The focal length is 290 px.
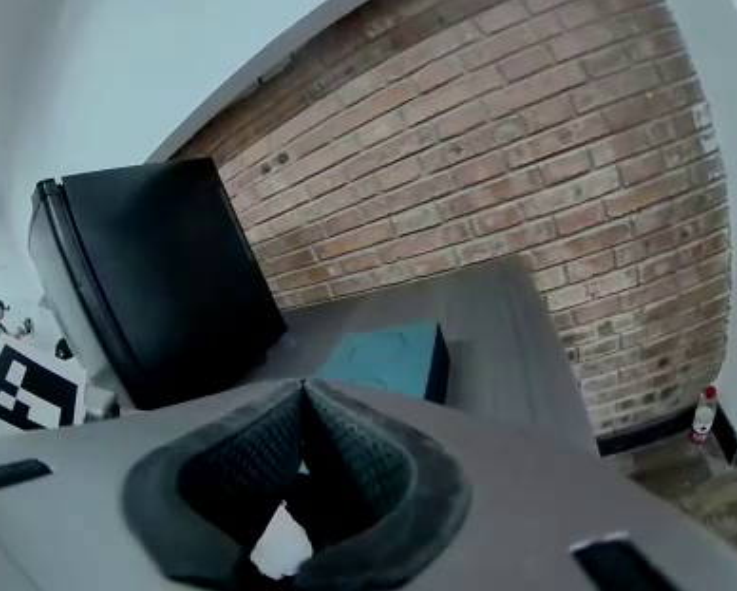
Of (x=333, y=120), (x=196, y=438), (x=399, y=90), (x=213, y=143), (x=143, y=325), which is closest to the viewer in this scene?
(x=196, y=438)

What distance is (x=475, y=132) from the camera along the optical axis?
1.834 feet

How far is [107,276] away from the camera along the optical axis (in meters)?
0.334

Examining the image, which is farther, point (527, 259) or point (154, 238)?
point (527, 259)

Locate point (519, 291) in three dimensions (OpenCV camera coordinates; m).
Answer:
(0.271, 0.000, 0.509)

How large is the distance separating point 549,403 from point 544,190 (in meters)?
0.477

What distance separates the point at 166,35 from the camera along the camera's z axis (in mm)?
484

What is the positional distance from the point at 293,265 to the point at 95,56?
4.086 ft

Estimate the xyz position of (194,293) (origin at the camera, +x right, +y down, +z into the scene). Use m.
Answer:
(-0.322, 0.007, 0.477)

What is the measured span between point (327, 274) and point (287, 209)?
0.736 ft

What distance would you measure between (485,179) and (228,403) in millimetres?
664

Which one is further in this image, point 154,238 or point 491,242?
point 491,242

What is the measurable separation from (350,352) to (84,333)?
45.1 cm

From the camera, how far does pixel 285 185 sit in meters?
0.748

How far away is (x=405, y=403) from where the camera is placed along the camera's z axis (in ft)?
0.333

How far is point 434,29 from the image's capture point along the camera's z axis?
0.472 meters

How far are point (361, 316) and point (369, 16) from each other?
720 millimetres

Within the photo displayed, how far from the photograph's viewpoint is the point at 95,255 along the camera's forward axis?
31.7cm

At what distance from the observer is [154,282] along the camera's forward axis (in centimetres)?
40.8

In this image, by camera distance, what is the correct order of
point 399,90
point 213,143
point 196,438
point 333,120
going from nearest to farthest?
point 196,438
point 399,90
point 333,120
point 213,143

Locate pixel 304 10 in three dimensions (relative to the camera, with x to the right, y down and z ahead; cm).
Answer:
(-10.5, -58.5, 40.3)

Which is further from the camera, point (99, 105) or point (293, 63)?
point (99, 105)

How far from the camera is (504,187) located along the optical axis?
1.954 ft
